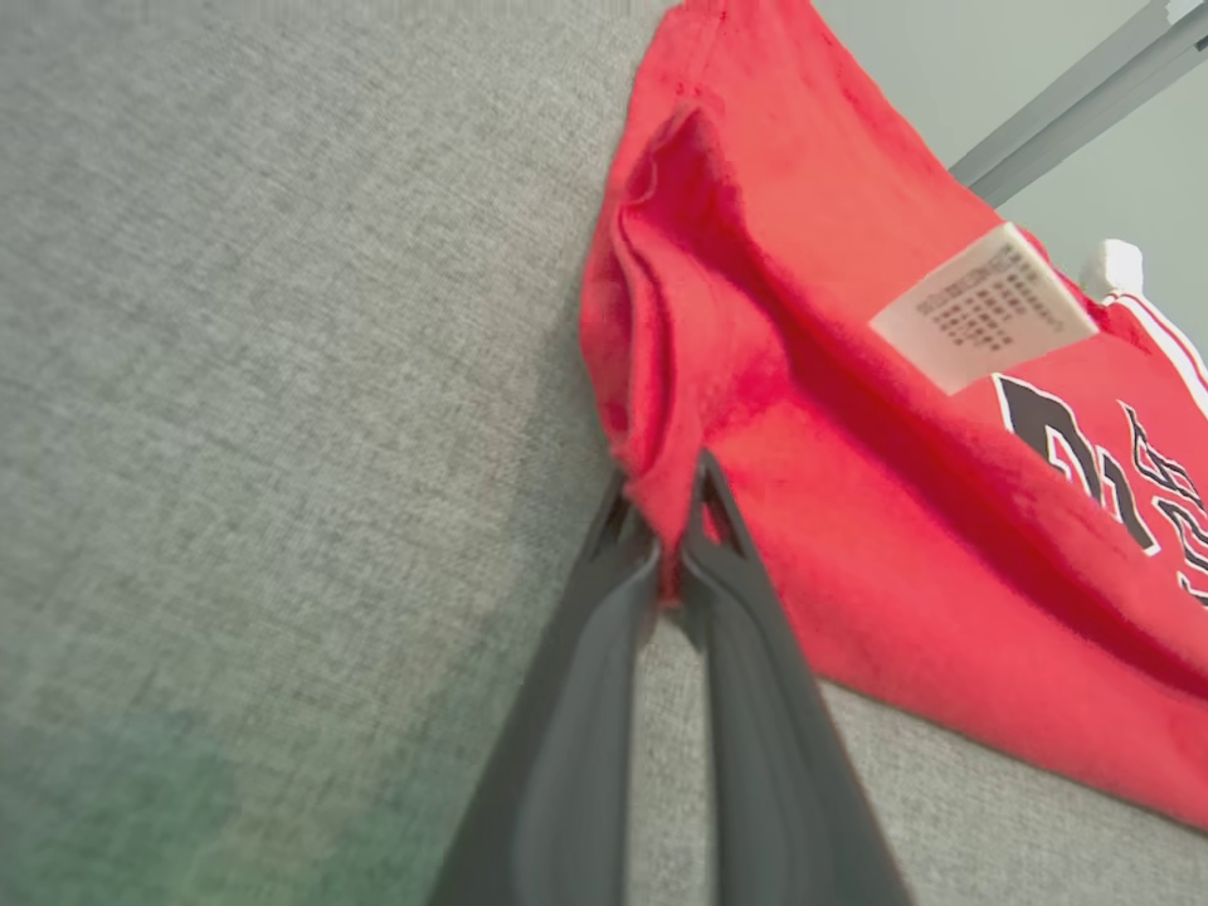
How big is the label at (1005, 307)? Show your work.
Actual size ~ 3.2 cm
Edges: (918, 368), (1054, 273)
Size in pixels = sqrt((1054 - 918)**2 + (368 - 273)**2) = 166 px
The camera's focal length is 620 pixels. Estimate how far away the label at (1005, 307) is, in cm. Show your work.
Distance from the camera = focal length * actual size / size in pixels = 620 * 3.2 / 166 = 12.0 cm
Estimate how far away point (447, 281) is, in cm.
11.0
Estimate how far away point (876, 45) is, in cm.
51.9
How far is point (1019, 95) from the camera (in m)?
0.523
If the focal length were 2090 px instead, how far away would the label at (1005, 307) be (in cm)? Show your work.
Distance from the camera = focal length * actual size / size in pixels = 2090 * 3.2 / 166 = 40.3 cm
